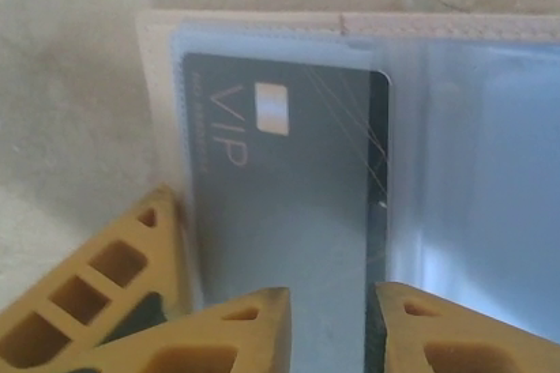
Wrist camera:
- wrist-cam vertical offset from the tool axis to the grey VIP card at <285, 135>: up: 1.5 cm
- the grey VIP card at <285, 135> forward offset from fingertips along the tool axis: 3.5 cm
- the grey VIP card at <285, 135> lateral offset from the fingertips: left: 1.1 cm
